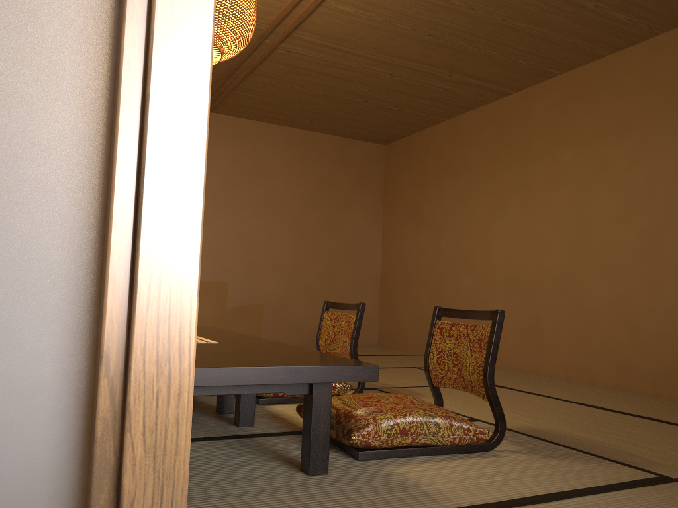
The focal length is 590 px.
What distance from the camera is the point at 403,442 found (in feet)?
6.85

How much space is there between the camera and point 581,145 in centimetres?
464

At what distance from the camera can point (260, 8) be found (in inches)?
157

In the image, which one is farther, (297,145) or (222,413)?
(297,145)

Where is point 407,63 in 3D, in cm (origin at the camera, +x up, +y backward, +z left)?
(165, -477, -56)

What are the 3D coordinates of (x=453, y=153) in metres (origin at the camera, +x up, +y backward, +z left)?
(1.16, -6.07, -1.19)

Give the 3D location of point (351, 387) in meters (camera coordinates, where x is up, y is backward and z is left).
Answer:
(-0.66, -3.19, -0.07)

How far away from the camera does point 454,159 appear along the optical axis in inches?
238

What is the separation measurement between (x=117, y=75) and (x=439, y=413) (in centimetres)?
213

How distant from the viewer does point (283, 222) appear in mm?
6648

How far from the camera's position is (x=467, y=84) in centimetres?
518

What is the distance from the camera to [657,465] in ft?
7.06

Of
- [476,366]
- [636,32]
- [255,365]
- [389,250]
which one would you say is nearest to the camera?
[255,365]

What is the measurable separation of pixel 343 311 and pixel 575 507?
5334 millimetres

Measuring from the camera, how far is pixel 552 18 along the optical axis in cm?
393

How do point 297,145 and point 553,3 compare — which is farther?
point 297,145

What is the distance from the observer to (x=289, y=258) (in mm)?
6667

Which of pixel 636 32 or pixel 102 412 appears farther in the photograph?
pixel 636 32

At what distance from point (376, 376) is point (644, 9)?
3.33 metres

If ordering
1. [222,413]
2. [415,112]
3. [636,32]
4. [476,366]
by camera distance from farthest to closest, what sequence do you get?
1. [415,112]
2. [636,32]
3. [222,413]
4. [476,366]

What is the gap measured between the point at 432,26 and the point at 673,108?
1725 millimetres

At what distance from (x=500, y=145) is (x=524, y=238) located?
0.96 meters

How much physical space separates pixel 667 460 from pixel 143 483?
2491 millimetres
